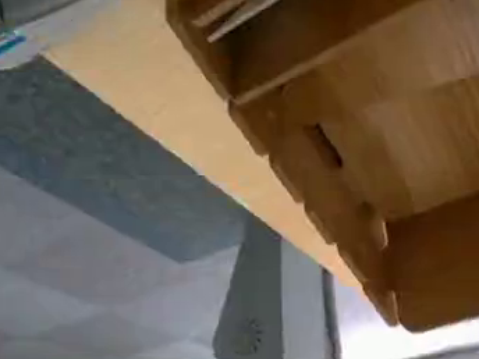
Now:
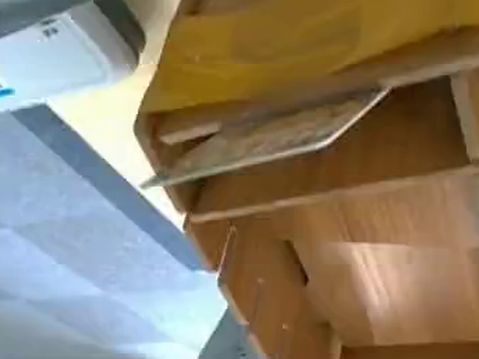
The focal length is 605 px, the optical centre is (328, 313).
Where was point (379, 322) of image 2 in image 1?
[416, 186]
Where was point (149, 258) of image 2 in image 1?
[141, 261]
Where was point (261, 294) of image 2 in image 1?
[307, 177]
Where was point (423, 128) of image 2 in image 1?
out of view
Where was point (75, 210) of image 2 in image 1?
[58, 232]
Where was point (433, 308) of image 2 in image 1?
[467, 155]
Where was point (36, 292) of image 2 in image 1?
[40, 325]
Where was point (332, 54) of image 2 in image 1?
out of view
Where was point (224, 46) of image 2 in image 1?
out of view
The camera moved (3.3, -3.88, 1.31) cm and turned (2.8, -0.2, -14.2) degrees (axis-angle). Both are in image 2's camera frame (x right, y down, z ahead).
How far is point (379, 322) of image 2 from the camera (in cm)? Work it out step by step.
Match in image 1: (416, 186)
Lens distortion: small
Without the rotation = (416, 186) rotated by (-2.8, 0.2, 14.2) degrees = (442, 242)
Parallax in y = 242 − 322 = -80 px
Pixels from centre = 242 − 313 = -71 px
Depth = (focal length × move down − pixels from centre × move ahead) / parallax = (605 × (-3.88) − (-71) × 1.31) / (-80) = (-2347.4 − (-93.01)) / (-80) = -2254.39 / (-80) = 28.2 cm
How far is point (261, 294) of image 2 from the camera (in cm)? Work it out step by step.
Match in image 1: (307, 177)
Lens distortion: small
Without the rotation = (307, 177) rotated by (-2.8, 0.2, 14.2) degrees = (339, 207)
Parallax in y = 207 − 294 = -87 px
Pixels from centre = 207 − 313 = -106 px
Depth = (focal length × move down − pixels from centre × move ahead) / parallax = (605 × (-3.88) − (-106) × 1.31) / (-87) = (-2347.4 − (-138.86)) / (-87) = -2208.54 / (-87) = 25.4 cm
